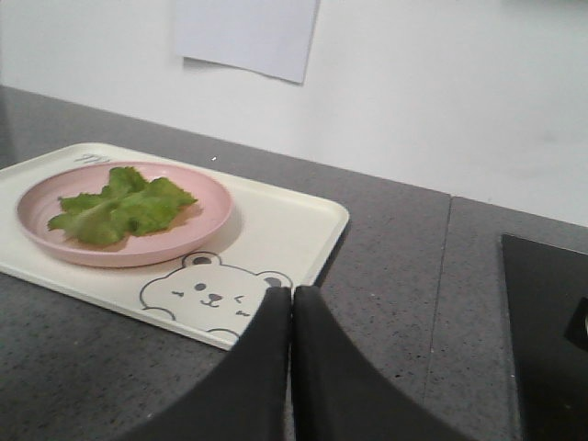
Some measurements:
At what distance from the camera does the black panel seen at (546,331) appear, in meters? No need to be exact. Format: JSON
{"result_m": 0.39}
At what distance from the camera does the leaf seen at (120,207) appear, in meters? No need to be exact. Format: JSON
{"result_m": 0.45}
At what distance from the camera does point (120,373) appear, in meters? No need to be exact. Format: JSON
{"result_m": 0.30}
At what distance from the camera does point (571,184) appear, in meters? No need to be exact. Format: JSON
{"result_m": 0.61}
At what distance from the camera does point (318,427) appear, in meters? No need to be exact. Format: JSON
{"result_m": 0.06}
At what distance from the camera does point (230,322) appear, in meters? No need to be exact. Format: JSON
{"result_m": 0.35}
